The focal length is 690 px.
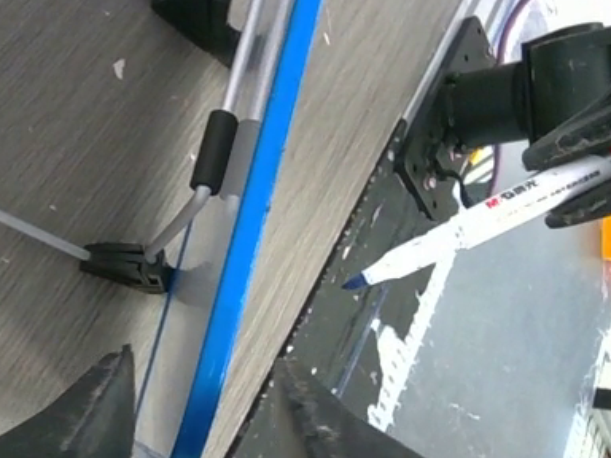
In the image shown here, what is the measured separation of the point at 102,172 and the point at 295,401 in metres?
0.25

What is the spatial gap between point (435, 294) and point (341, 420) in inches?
19.49

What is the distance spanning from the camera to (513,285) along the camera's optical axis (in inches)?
27.98

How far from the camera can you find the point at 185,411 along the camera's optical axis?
13.5 cm

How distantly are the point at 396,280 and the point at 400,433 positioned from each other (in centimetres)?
11.7

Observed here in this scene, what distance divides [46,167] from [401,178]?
311 mm

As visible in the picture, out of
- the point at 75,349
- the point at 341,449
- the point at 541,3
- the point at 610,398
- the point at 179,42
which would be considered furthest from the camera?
the point at 610,398

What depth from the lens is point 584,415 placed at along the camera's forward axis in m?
0.86

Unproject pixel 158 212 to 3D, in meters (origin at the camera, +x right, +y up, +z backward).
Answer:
(-0.078, 0.009, -0.359)

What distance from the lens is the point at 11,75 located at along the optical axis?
29.8 centimetres

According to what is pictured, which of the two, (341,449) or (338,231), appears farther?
(338,231)

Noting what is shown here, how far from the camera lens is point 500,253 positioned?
69.2cm

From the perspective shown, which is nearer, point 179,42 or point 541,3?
point 179,42

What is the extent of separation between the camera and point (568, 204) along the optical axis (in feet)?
0.66

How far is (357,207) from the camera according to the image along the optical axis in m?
0.51

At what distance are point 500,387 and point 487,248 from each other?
134mm

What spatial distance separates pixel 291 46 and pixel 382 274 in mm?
70

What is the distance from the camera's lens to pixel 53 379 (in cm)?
30.2

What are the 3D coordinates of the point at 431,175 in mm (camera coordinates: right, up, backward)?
(99, 41, -575)

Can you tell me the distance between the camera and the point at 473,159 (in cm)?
65.2

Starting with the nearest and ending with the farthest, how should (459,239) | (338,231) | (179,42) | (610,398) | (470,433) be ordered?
1. (459,239)
2. (179,42)
3. (338,231)
4. (470,433)
5. (610,398)

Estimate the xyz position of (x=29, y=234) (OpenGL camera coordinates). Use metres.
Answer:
(-0.121, -0.002, -0.290)

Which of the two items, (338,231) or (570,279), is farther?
(570,279)
